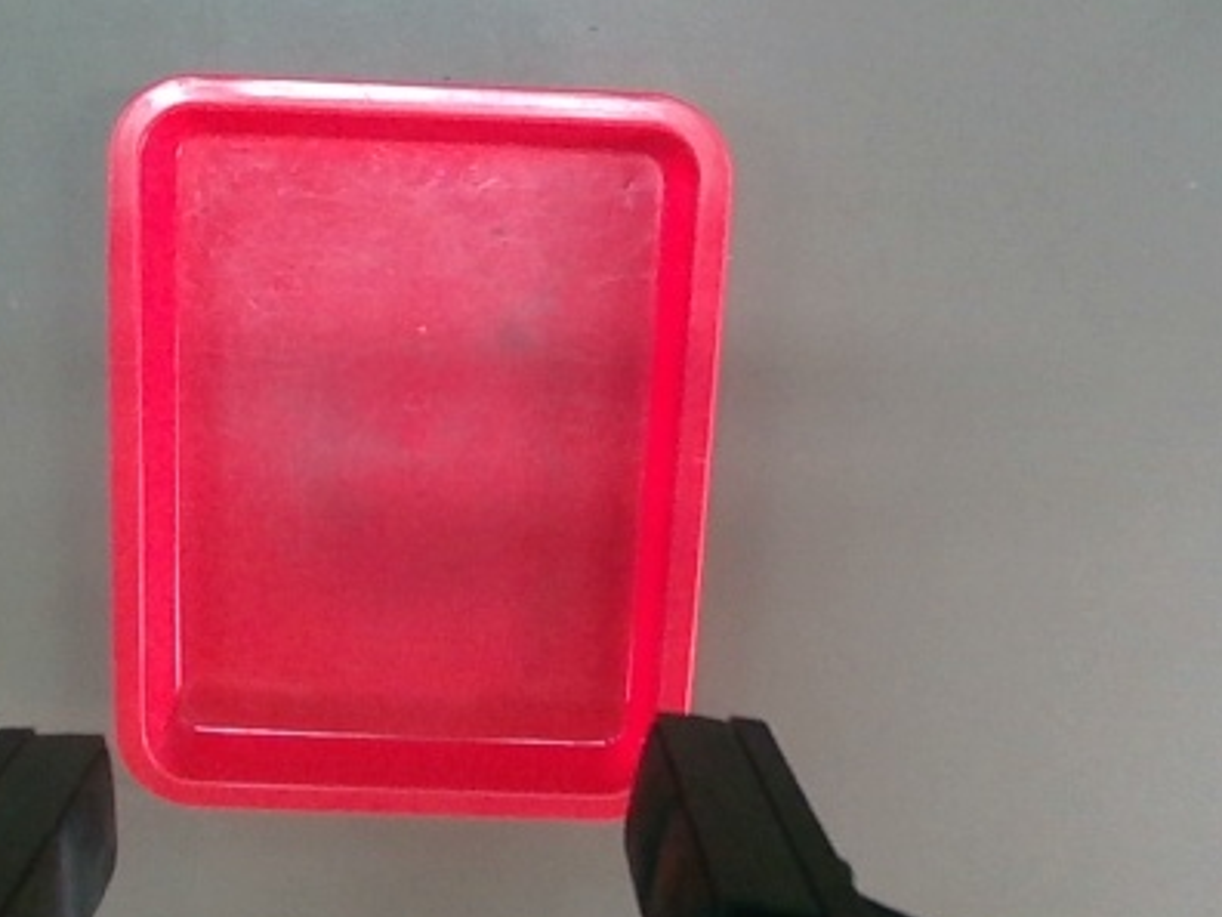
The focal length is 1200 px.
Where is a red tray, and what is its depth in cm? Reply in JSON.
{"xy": [411, 325], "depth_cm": 54.4}
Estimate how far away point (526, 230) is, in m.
0.54
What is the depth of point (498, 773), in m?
0.57
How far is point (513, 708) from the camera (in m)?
0.58
